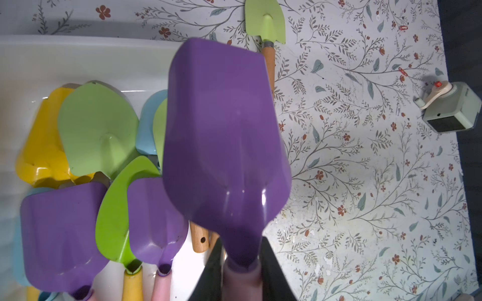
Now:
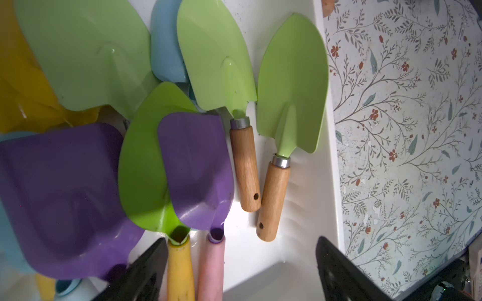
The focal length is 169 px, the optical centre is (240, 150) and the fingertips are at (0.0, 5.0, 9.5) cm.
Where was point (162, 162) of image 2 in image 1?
[127, 211]
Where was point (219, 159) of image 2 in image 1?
[172, 210]
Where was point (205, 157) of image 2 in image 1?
[159, 209]
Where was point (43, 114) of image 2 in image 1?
[59, 176]
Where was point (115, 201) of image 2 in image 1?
[92, 237]
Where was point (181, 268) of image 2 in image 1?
[132, 294]
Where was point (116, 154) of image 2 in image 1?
[98, 205]
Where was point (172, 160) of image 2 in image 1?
[134, 211]
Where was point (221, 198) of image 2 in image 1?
[170, 240]
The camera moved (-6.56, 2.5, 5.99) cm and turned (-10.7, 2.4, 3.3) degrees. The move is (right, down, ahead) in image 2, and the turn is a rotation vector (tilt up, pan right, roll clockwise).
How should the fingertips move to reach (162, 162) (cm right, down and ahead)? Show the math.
Match in image 1: (127, 211)
Lens distortion: small
Corrected for the turn = (127, 211) rotated by (10.7, -2.4, -3.3) degrees = (125, 185)
Shift in x = 125 − 162 = -37 px
Pixels from centre = 125 − 240 = -115 px
Depth = (focal length × move right − pixels from centre × move ahead) ÷ shift = (169 × (-6.56) − (-115) × 5.99) ÷ (-37) = (-1108.64 − (-688.85)) ÷ (-37) = -419.79 ÷ (-37) = 11.3 cm
Right of the camera = (x − centre x) × depth ÷ focal length = (162 − 240) × 11.3 ÷ 169 = -5.2 cm
Down from the camera = (y − centre y) × depth ÷ focal length = (162 − 150) × 11.3 ÷ 169 = 0.8 cm
From the fingertips = (right, down, depth) − fingertips = (-5.2, 0.8, 11.3) − (0.0, 5.0, 9.5) = (-5.2, -4.2, 1.8) cm
Between the fingers? no
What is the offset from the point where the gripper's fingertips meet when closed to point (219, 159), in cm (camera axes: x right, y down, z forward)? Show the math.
Match in image 1: (172, 210)
Lens distortion: small
Corrected for the turn = (172, 210) rotated by (10.7, -2.4, -3.3) degrees = (170, 181)
Shift in x = 170 − 219 = -49 px
Pixels from centre = 170 − 240 = -70 px
Depth = (focal length × move right − pixels from centre × move ahead) ÷ shift = (169 × (-6.56) − (-70) × 5.99) ÷ (-49) = (-1108.64 − (-419.3)) ÷ (-49) = -689.34 ÷ (-49) = 14.1 cm
Right of the camera = (x − centre x) × depth ÷ focal length = (219 − 240) × 14.1 ÷ 169 = -1.8 cm
Down from the camera = (y − centre y) × depth ÷ focal length = (159 − 150) × 14.1 ÷ 169 = 0.8 cm
From the fingertips = (right, down, depth) − fingertips = (-1.8, 0.8, 14.1) − (0.0, 5.0, 9.5) = (-1.8, -4.2, 4.6) cm
Between the fingers? no
